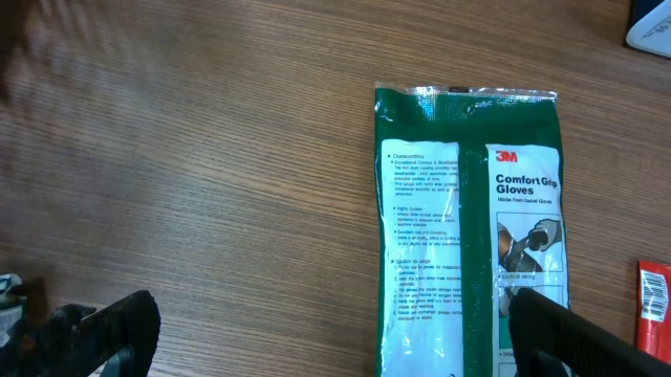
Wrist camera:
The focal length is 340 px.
Input: which way from the red snack packet are the jaws in the image, right or left?
[A] left [B] right
Output: [A]
Input: What vertical direction in the picture is the package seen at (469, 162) from the red snack packet, up or down?
[A] down [B] up
Output: [B]
Input: The gripper stays where it is. In which sideways direction in the picture should the package be moved to line up with it?
[A] right [B] left
Output: [B]
Input: Does a forward move of 7cm take the gripper's fingertips past the package?
[A] Yes [B] No
Output: [B]
